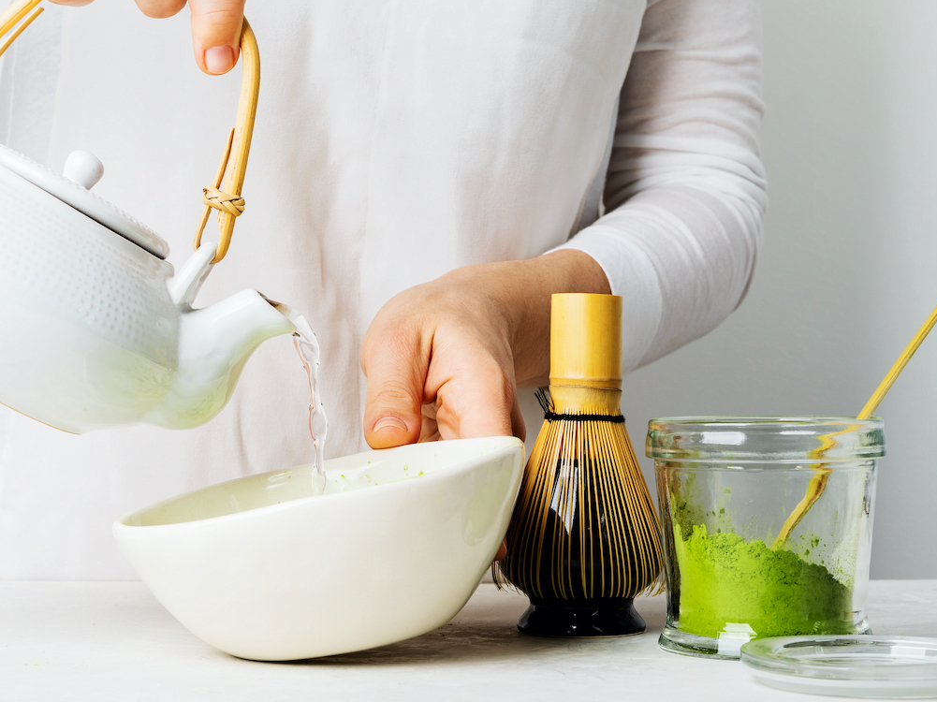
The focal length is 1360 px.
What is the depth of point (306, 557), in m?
0.45
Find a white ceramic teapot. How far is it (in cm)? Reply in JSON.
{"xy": [40, 272], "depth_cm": 45.9}
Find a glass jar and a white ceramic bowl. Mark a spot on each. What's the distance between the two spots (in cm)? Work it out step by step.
Glass jar: at (753, 530), depth: about 47.1 cm
White ceramic bowl: at (329, 548), depth: about 44.8 cm
Offset in the image plane: about 14.6 cm
Depth offset = 47.1 - 44.8 = 2.3 cm
Total distance = sqrt(offset in the image plane^2 + depth offset^2) = sqrt(14.6^2 + 2.3^2) = 14.8 cm
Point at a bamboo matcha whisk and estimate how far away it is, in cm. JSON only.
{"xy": [582, 490], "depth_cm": 51.2}
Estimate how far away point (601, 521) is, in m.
0.51
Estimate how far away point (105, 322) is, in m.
0.47
